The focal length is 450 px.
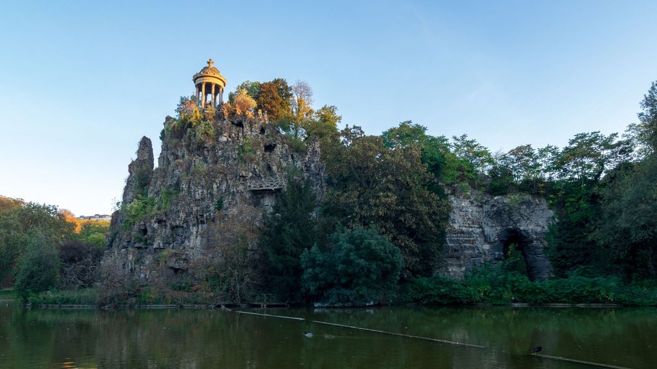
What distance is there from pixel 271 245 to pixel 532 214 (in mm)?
18853

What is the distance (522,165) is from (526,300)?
1124cm

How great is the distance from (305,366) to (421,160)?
25.8m

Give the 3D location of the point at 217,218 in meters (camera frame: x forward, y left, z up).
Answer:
(32.19, 7.90, -2.39)

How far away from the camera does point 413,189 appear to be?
28.5 m

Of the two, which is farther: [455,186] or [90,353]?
[455,186]

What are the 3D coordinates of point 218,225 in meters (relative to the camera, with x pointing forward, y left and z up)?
(29.48, 7.16, -2.69)

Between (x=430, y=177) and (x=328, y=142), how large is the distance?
838 centimetres

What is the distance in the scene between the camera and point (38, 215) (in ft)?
175

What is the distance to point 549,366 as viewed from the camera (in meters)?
9.17

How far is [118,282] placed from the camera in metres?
28.8

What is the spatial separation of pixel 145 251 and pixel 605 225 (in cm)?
3246

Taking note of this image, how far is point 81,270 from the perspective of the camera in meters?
33.8

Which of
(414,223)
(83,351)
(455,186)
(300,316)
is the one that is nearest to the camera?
(83,351)

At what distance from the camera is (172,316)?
2236 cm

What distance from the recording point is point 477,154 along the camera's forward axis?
35.1m

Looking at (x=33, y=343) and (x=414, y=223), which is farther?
(x=414, y=223)

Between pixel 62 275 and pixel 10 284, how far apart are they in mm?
29464

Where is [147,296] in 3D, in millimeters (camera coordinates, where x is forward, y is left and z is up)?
(28875, 11505, -7173)

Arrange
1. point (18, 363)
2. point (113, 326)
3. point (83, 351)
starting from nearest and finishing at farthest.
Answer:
1. point (18, 363)
2. point (83, 351)
3. point (113, 326)

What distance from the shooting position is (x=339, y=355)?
10719 mm

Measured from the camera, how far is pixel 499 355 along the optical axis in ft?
34.6
